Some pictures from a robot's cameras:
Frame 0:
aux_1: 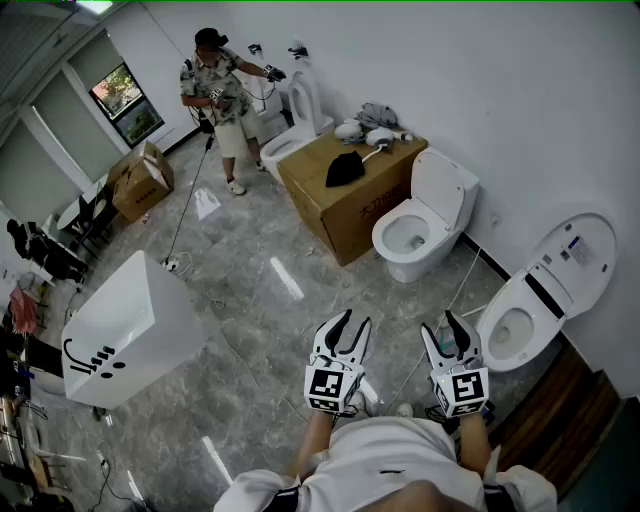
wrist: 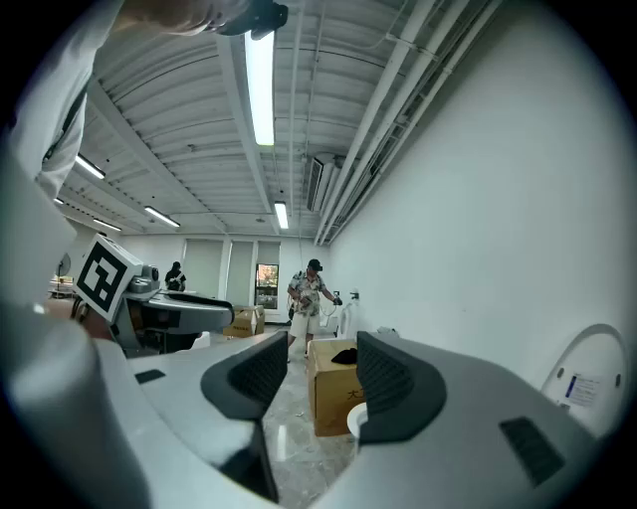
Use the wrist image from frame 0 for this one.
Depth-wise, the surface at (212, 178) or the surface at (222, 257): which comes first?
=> Closer: the surface at (212, 178)
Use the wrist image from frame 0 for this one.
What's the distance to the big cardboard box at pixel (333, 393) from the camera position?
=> I'd estimate 0.84 metres.
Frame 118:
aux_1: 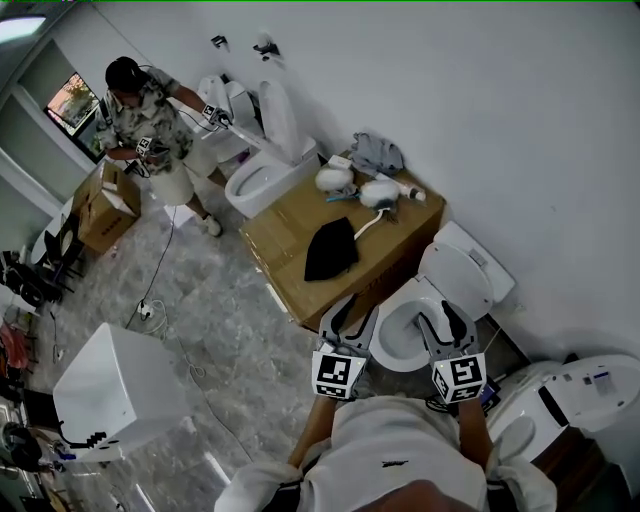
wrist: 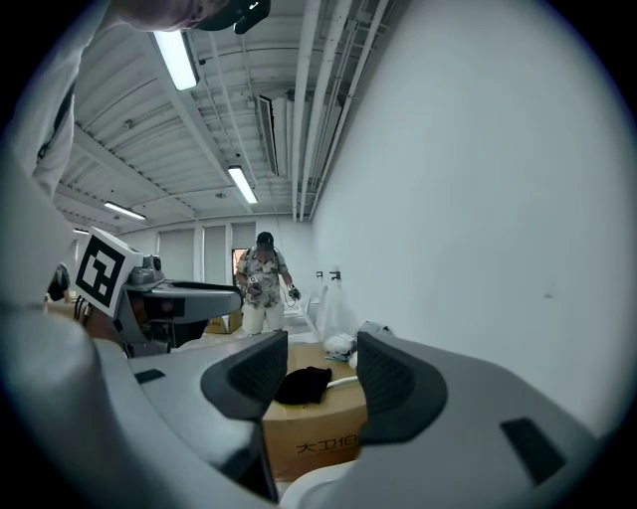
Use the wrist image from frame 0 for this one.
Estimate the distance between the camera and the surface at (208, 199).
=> Estimated at 2.75 metres.
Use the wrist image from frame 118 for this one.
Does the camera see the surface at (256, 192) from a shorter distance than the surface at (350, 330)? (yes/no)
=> no
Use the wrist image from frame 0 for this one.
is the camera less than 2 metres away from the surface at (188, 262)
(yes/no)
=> no
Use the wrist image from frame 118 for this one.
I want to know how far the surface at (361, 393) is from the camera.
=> Maybe 0.47 metres.
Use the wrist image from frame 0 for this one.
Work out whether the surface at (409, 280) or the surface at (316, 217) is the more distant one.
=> The surface at (316, 217).
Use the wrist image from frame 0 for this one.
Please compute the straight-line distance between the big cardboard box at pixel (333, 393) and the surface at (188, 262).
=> That's roughly 5.63 metres.
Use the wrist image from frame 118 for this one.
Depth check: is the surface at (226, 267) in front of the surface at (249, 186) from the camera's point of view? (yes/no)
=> no
